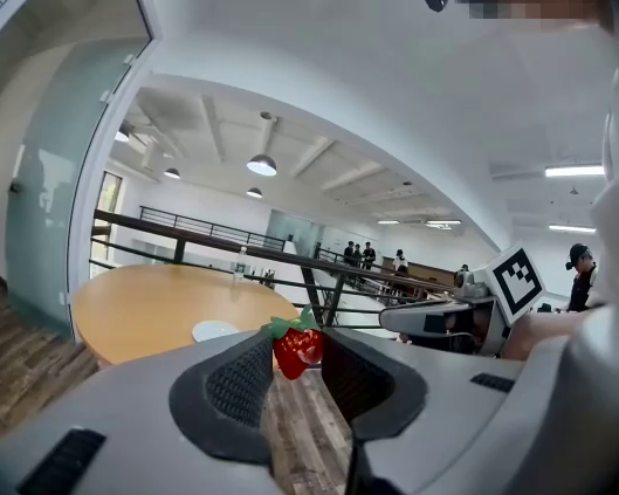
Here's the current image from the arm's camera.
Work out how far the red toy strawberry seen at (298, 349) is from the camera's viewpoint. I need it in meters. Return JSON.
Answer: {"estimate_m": 0.106}
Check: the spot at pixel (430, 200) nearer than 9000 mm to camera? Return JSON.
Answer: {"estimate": true}
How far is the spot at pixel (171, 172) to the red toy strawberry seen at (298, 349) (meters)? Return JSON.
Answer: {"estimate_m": 6.175}
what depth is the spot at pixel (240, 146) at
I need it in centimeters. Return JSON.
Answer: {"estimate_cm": 459.0}
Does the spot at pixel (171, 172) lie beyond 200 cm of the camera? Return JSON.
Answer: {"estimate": true}
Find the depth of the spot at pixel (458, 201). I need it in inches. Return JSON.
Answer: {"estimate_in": 82.0}
